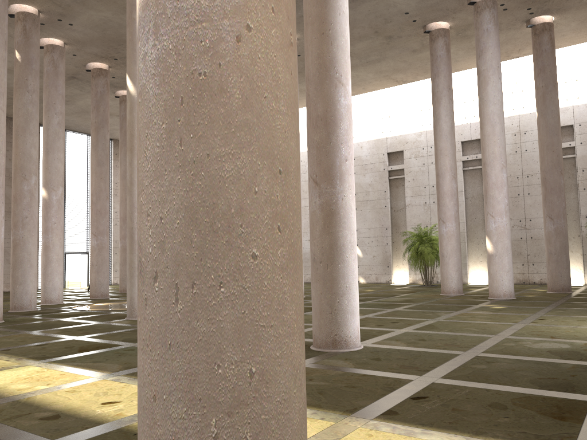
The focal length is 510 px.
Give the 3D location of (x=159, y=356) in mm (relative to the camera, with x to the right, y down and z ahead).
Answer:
(-570, 580, 2155)

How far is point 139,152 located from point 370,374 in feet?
16.5

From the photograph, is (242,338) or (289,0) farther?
(289,0)

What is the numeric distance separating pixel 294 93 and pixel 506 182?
16.4m

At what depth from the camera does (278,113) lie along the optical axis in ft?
7.56

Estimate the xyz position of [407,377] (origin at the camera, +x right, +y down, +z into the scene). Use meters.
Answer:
(1.41, 1.95, 6.28)

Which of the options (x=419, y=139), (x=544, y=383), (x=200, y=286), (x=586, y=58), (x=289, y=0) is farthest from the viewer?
(x=419, y=139)

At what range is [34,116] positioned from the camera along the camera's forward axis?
17.5m

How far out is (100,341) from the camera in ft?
32.5

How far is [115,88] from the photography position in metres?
26.2

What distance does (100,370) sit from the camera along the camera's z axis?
23.6 ft

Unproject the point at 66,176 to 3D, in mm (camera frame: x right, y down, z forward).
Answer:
(-15101, -2883, 33861)

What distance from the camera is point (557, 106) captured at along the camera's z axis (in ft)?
63.2

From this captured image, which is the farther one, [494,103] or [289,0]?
[494,103]

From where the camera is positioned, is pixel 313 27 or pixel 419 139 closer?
pixel 313 27

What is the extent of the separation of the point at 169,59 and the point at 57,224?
19.7 metres

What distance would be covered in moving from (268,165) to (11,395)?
5.39m

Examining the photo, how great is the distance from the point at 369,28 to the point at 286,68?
19243 mm

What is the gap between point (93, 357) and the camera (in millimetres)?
8175

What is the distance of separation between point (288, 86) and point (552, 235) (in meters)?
19.2

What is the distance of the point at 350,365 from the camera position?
7.07 metres

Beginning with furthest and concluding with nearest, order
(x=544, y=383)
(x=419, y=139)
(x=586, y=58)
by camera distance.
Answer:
1. (x=419, y=139)
2. (x=586, y=58)
3. (x=544, y=383)

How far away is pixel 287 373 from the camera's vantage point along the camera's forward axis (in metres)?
2.23
